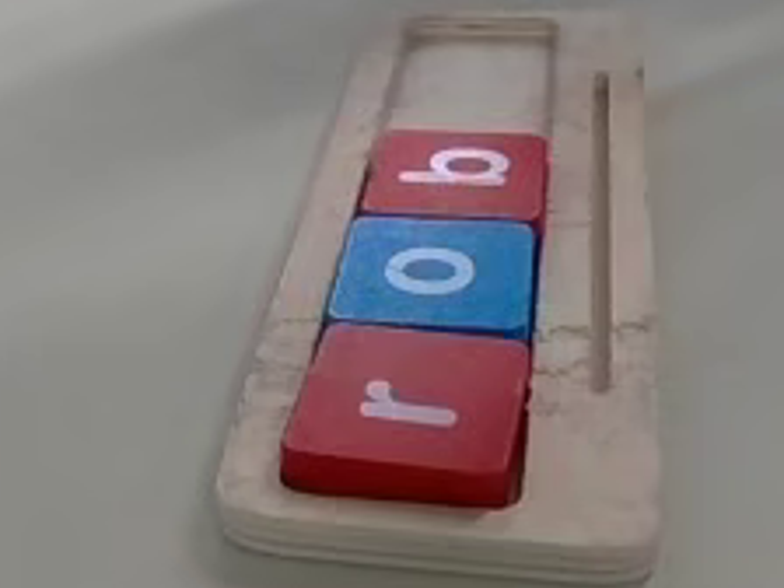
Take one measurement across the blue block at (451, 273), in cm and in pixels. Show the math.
Actual size ≈ 3.2 cm
Edges: (341, 263), (532, 282)
Size in the image = √((532 − 341)² + (282 − 263)²) = 192 px
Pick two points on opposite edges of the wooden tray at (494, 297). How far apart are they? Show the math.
Actual size ≈ 6.2 cm
Edges: (274, 297), (652, 297)
Size in the image = 652 − 274 = 378 px
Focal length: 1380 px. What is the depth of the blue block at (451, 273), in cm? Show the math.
Distance = focal length × actual size ÷ size in the image = 1380 × 3.2 ÷ 192 = 23.0 cm
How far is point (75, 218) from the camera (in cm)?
26.4
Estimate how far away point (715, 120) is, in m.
0.291
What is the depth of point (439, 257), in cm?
23.0
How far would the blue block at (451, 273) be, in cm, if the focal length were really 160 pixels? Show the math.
Distance = focal length × actual size ÷ size in the image = 160 × 3.2 ÷ 192 = 2.7 cm
